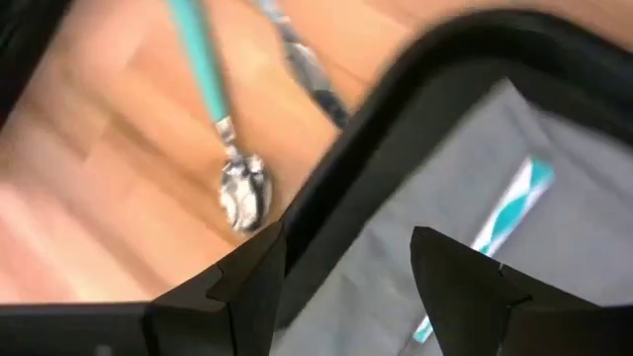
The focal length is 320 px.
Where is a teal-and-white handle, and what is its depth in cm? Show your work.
Location: (203, 69)
Endpoints: (190, 62), (213, 54)
Size in the image = √((213 − 190)² + (62 − 54)²) = 24 px
Physical size ≈ 2.2 cm
Depth = focal length × physical size ÷ size in the image = 320 × 2.2 ÷ 24 = 29.3 cm
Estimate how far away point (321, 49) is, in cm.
25.1
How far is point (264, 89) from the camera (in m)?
0.264
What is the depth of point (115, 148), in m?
0.303
